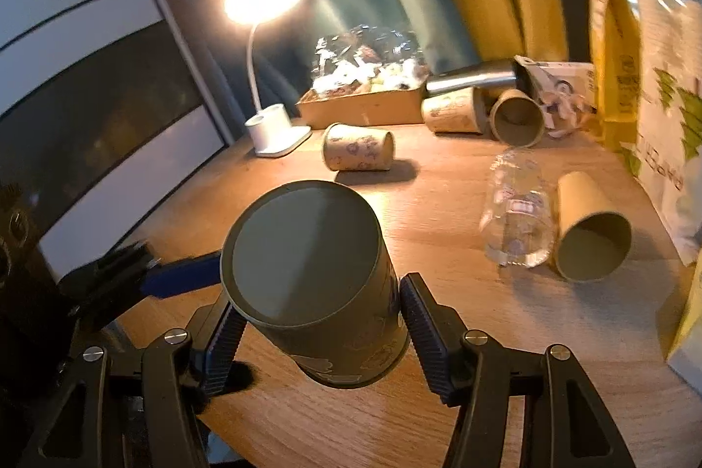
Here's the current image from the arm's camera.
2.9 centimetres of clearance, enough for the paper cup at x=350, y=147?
Nope
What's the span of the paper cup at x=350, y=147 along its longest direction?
9.7 centimetres
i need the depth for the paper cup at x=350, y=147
39.5 centimetres
